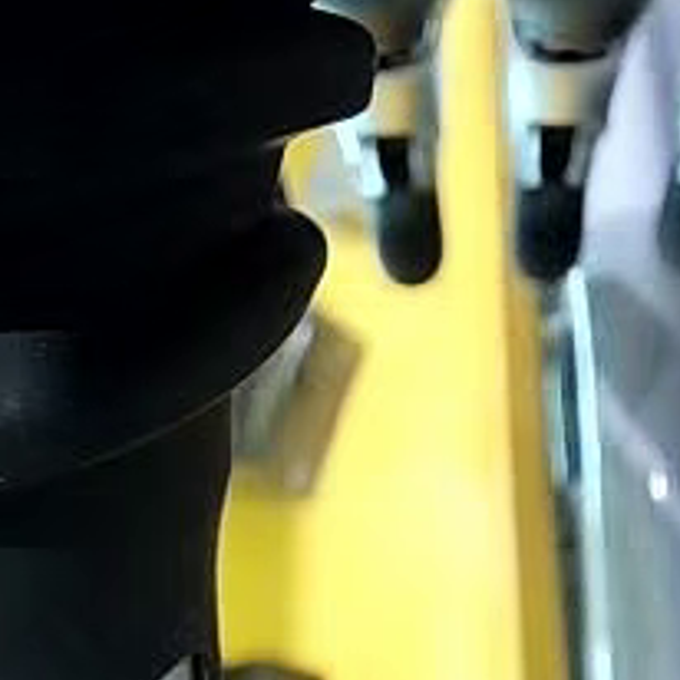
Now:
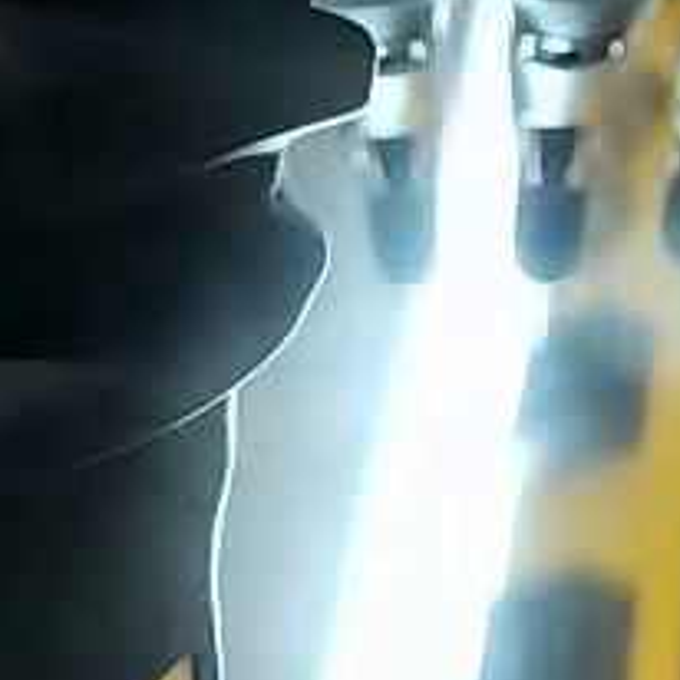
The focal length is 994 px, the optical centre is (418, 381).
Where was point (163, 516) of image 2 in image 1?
on the gripper
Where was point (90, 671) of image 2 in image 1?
on the gripper
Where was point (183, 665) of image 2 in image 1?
on the gripper
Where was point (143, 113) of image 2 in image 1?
on the gripper
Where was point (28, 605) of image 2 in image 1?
on the gripper
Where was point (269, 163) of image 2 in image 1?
on the gripper
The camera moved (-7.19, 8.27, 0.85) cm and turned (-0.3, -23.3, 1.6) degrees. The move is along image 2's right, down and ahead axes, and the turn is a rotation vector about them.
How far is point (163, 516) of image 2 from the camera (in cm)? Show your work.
Match in image 1: it moves with the camera, so can't triangulate
Depth by eye ≈ 6.1 cm
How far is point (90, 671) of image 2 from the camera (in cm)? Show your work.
Match in image 1: it moves with the camera, so can't triangulate
Depth by eye ≈ 5.9 cm
